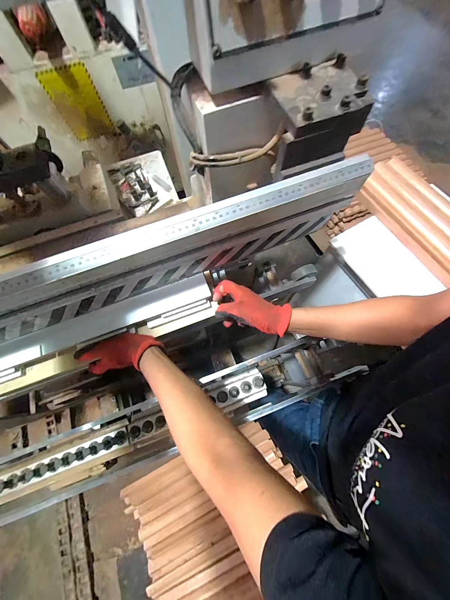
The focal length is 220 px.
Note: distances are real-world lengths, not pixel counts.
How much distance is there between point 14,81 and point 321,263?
144.7 centimetres

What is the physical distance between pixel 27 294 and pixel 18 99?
1.276 metres

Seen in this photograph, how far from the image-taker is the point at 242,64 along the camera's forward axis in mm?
273

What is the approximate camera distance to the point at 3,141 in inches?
41.43

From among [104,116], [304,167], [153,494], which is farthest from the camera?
[104,116]

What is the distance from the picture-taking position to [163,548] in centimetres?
74.8

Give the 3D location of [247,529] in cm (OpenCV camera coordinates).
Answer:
(2.1, 20.8, 20.3)

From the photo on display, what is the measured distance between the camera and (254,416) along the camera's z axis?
0.424 meters

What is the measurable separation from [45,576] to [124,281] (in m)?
1.441

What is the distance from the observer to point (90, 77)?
3.250 feet

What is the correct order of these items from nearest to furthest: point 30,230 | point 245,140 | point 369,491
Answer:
point 369,491 < point 245,140 < point 30,230

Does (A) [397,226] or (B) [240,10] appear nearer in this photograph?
(B) [240,10]

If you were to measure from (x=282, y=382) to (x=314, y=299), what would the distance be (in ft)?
1.165

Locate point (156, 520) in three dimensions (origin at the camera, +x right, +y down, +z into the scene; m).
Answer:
(-0.241, 0.776, 0.785)

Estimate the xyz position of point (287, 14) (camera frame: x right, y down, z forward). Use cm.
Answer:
(6.9, -31.2, 24.4)

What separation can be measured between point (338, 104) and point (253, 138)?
12.4cm

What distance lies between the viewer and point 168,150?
1.361 m

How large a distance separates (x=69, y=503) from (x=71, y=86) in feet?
6.259

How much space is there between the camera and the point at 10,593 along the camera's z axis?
943 mm

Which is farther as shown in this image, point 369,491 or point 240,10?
point 240,10

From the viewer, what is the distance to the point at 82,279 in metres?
0.316

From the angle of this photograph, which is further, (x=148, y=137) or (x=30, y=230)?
(x=148, y=137)

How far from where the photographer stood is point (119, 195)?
0.726 metres
